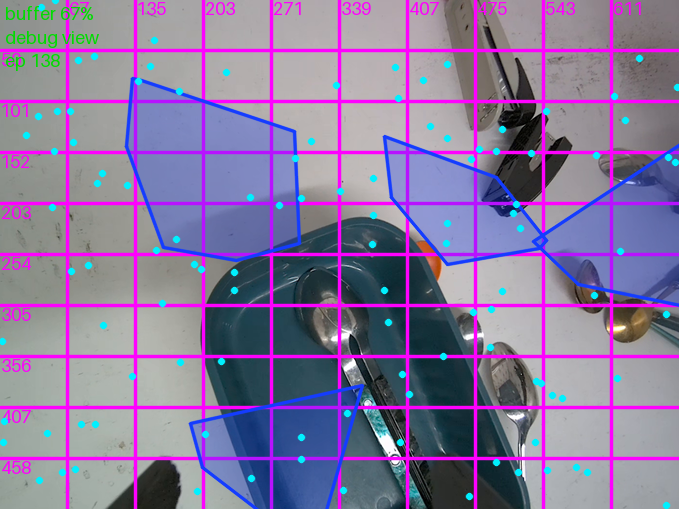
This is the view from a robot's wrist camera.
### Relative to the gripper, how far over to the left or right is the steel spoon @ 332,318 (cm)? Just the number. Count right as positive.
+1.8

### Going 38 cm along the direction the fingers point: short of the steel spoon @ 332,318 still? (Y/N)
N

